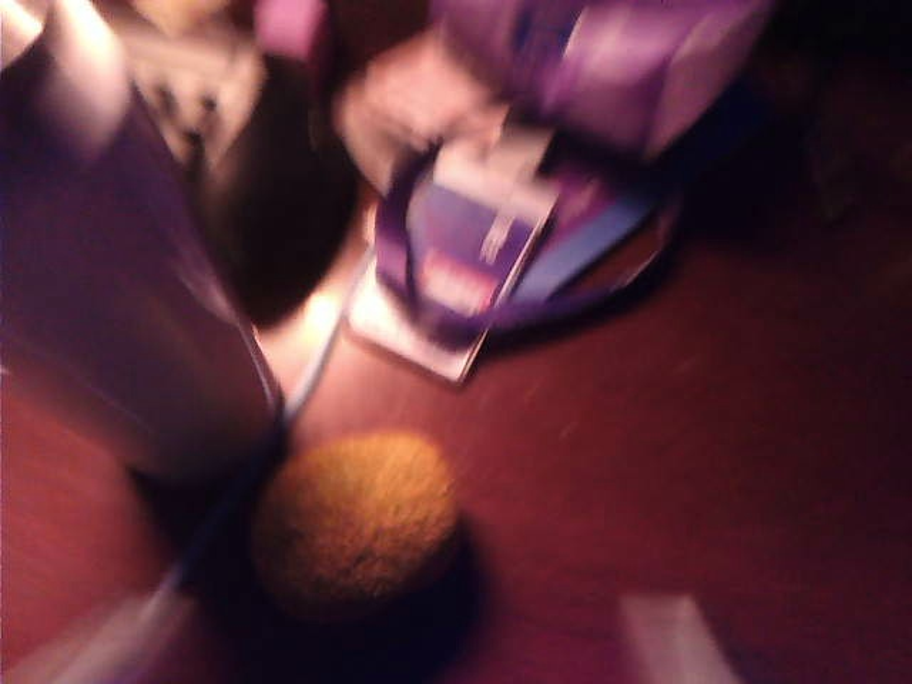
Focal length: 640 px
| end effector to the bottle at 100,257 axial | 2.4 in |
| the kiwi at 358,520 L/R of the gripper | left |
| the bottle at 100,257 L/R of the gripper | left |
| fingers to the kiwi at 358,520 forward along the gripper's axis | 3.4 in |
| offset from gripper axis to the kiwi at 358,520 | 1.0 in left and 2.7 in down |
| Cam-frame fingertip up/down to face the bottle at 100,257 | up |
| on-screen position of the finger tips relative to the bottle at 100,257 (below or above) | below |
